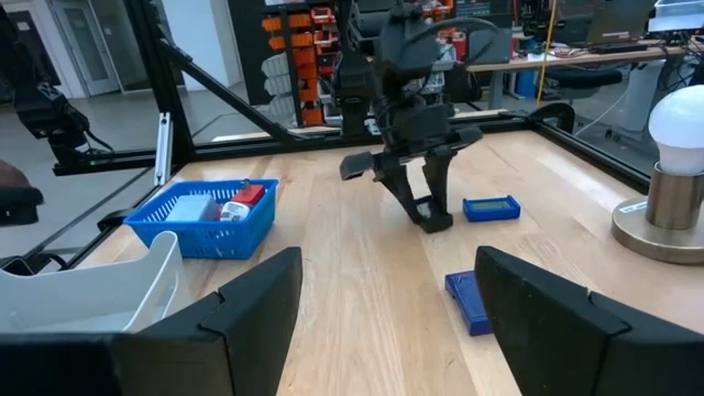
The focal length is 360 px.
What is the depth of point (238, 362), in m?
0.06
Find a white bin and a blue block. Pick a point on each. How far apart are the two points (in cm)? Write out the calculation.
White bin: pixel (116, 297), depth ≈ 32.9 cm
Blue block: pixel (460, 282), depth ≈ 31.3 cm
Difference in the image plane ≈ 31.7 cm
Depth difference = 32.9 − 31.3 = 1.6 cm
Total distance = √(difference in the image plane² + depth difference²) = √(31.7² + 1.6²) = 31.7 cm
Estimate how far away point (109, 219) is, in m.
0.52
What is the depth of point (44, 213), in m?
2.62
